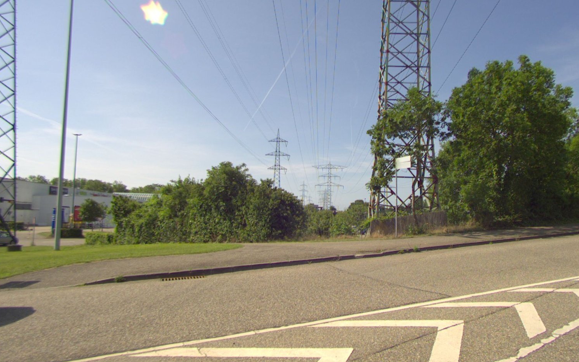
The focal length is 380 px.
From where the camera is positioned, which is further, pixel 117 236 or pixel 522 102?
pixel 117 236

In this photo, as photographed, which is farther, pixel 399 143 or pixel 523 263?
pixel 399 143

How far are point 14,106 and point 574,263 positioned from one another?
36892mm

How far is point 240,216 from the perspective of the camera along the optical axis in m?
21.1

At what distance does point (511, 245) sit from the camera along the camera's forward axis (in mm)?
12394

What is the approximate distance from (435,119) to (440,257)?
26.0 feet

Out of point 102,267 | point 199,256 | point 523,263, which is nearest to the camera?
point 523,263

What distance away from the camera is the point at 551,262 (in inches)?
361

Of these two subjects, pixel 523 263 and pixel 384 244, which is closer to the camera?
pixel 523 263

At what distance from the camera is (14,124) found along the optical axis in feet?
102

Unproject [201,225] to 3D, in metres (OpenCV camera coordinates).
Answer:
(-5.40, 2.66, 23.87)

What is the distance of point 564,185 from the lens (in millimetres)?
21753

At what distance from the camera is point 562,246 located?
39.3ft

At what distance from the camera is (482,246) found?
12.1 m

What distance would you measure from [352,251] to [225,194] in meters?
12.1

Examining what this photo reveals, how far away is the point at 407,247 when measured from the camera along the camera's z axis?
11797 mm

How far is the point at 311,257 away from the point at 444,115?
10.5 meters

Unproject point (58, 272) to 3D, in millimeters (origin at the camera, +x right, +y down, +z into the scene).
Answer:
(-5970, 2282, 10088)

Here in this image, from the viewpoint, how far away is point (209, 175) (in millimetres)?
23448

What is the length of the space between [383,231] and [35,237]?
4687cm

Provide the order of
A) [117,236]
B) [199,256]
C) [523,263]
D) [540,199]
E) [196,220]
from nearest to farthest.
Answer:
1. [523,263]
2. [199,256]
3. [540,199]
4. [196,220]
5. [117,236]

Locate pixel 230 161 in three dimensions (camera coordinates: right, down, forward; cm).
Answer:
(-348, -110, 2289)

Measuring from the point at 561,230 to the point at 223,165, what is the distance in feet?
55.6
